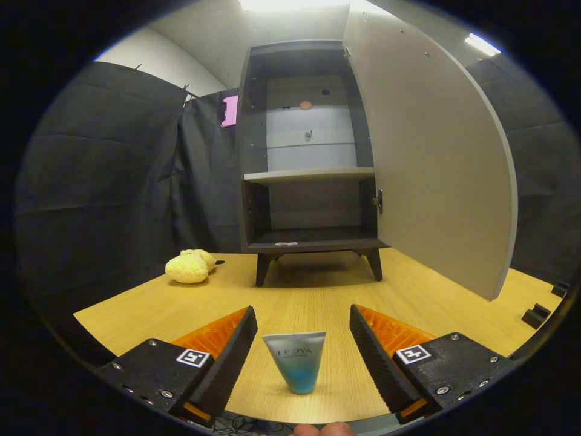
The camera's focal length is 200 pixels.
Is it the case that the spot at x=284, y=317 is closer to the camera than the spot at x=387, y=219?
yes

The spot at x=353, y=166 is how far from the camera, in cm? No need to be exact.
The camera depth at the spot at x=353, y=166 is 70 centimetres.

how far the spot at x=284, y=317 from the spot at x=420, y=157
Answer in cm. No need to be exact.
The spot at x=284, y=317 and the spot at x=420, y=157 are 41 centimetres apart.

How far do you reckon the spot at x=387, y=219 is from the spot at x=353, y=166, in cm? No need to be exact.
The Euclidean distance from the spot at x=387, y=219 to the spot at x=353, y=166 measures 37 centimetres.

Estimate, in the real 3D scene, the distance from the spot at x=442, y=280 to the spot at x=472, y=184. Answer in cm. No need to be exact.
From the spot at x=442, y=280 to the spot at x=472, y=184 it is 44 centimetres.

